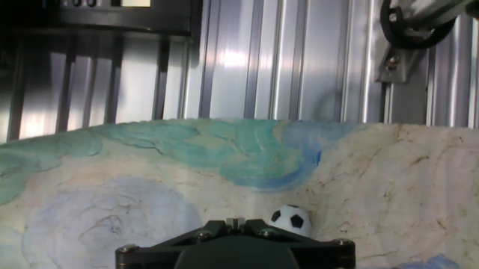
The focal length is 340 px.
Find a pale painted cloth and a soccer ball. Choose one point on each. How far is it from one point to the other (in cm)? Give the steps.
Pale painted cloth: at (108, 186), depth ≈ 28.3 cm
Soccer ball: at (290, 220), depth ≈ 25.9 cm
Offset in the image plane ≈ 14.9 cm
Depth offset = 28.3 - 25.9 = 2.4 cm
Total distance = √(offset in the image plane² + depth offset²) = √(14.9² + 2.4²) = 15.1 cm
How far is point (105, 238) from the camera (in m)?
0.280
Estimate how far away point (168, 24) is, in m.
0.245
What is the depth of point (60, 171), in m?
0.280
